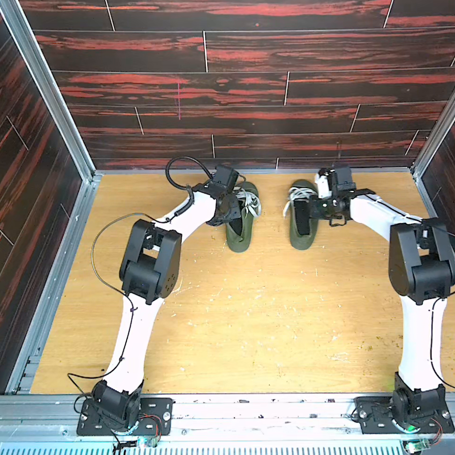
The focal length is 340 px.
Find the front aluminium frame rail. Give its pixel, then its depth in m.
(204, 424), 0.752 m
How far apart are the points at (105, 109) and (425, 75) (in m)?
0.934
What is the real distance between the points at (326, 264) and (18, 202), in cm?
84.0
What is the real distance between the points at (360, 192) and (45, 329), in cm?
87.0
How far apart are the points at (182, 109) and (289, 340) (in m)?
0.720
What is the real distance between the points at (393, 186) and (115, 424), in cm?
106.0
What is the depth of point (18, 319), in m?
0.874
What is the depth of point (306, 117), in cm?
106.6
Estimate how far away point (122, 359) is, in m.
0.638
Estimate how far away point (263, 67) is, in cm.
93.9
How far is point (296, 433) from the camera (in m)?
0.736
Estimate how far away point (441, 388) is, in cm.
65.1
